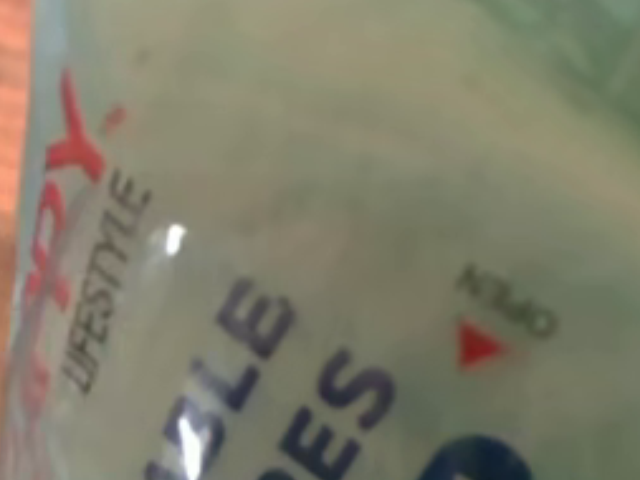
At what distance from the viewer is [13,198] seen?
11.9 cm

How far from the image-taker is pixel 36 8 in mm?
112

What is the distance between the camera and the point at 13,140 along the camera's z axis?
0.384 ft

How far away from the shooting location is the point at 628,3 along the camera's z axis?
9.6cm

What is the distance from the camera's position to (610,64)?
9.9 centimetres

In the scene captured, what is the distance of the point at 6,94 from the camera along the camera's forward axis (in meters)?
0.12

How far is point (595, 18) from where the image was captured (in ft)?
0.32
